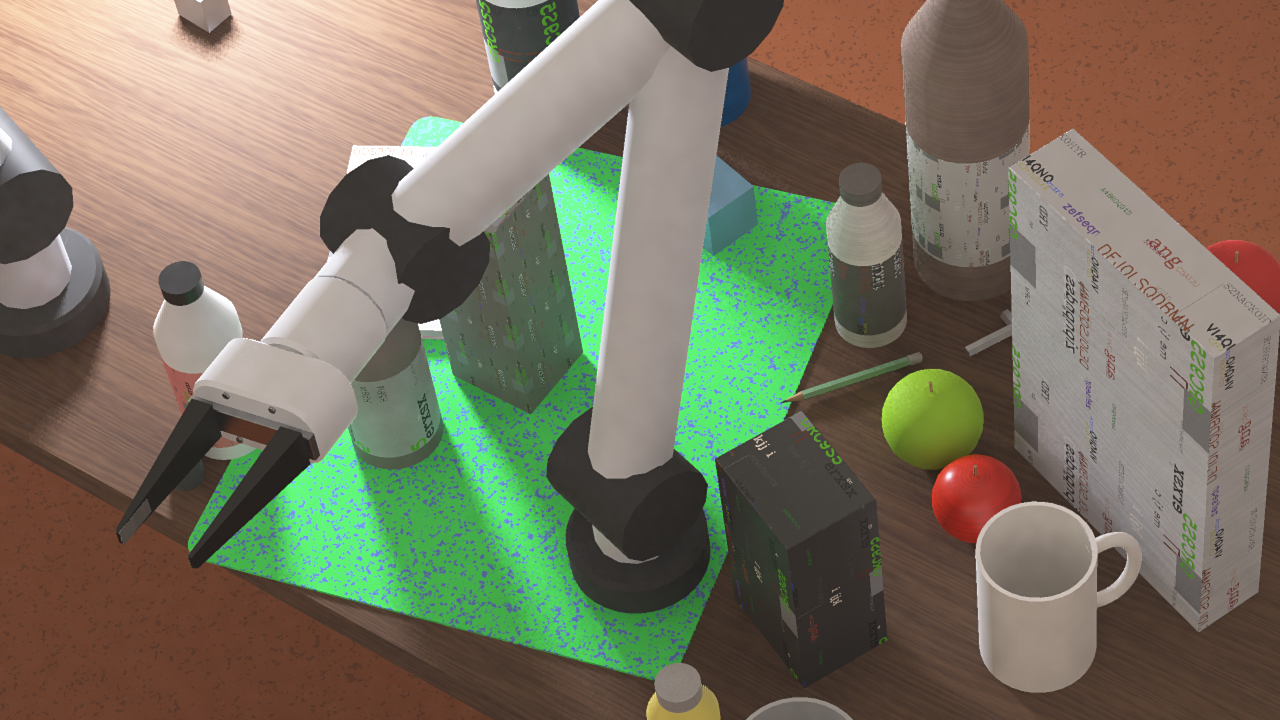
Input: How far away from the viewer does the bottle @ (866, 260) sit?
Output: 232 cm
Input: What's the camera-distance offset of the point at (209, 687) beyond the box @ (1140, 376)?
Output: 94 cm
Input: Judging from the image, how far is the bottle @ (866, 260) from the mug @ (1041, 568)?
Output: 26 cm
